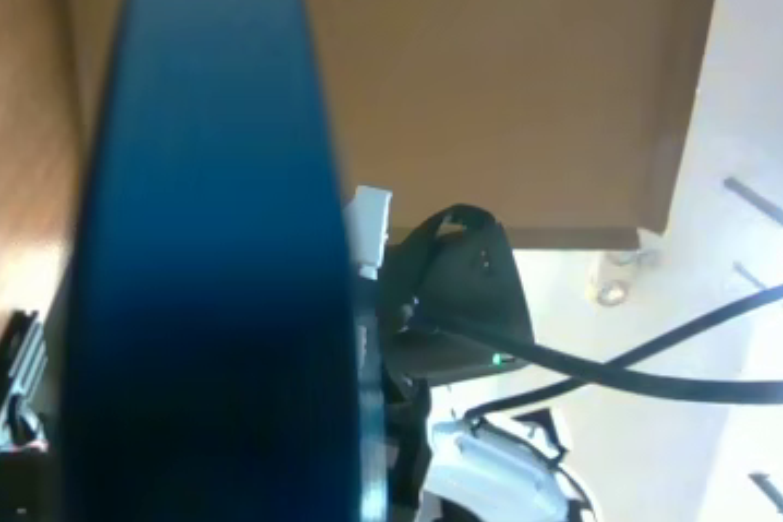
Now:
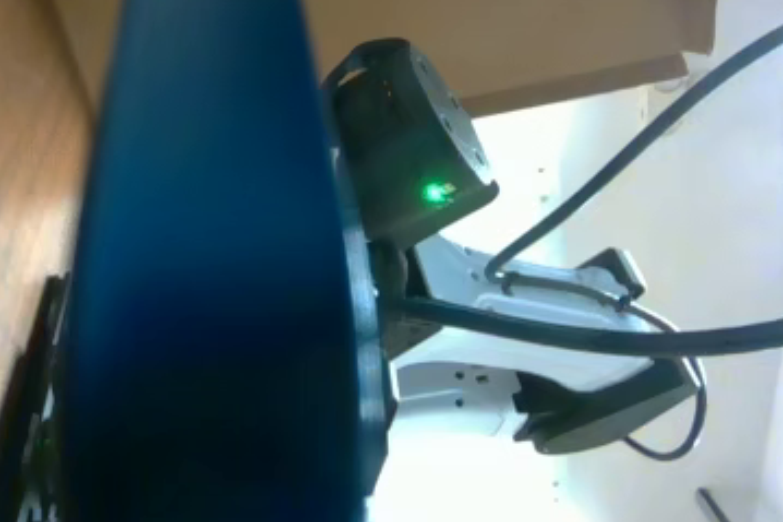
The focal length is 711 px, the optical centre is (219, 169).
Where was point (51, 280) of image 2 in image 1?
[16, 314]
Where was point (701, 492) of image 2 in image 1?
out of view
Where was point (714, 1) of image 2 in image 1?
[672, 186]
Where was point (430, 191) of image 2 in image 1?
moved
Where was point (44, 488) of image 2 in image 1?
out of view
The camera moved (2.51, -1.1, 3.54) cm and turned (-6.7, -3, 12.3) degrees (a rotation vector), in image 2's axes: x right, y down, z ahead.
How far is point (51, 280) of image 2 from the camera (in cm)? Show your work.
In image 1: (16, 314)
Lens distortion: small
Without the rotation = (16, 314) rotated by (6.7, 3, -12.3) degrees = (85, 263)
Shift in x = 85 − 51 = 34 px
Pixels from centre = 85 − 219 = -134 px
Depth = (focal length × move right − pixels from centre × move ahead) / shift = (711 × 2.51 − (-134) × 3.54) / 34 = (1784.61 − (-474.36)) / 34 = 2258.97 / 34 = 66.4 cm
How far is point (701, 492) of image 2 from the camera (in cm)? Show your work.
In image 1: out of view, so can't triangulate
Depth ≈ 349.8 cm
